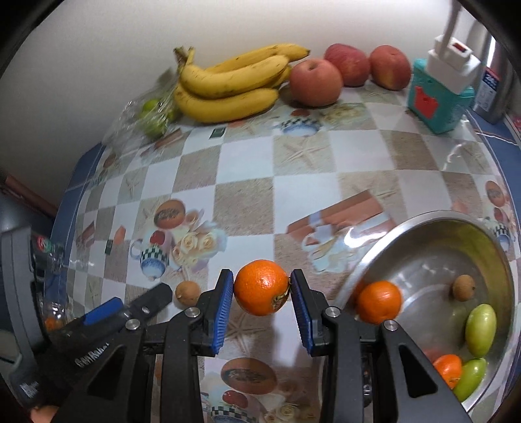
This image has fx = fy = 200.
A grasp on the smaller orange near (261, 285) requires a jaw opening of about thirty-four millimetres.
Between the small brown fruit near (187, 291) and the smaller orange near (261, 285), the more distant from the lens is the small brown fruit.
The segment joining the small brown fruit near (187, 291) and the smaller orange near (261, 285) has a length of ninety-two millimetres.
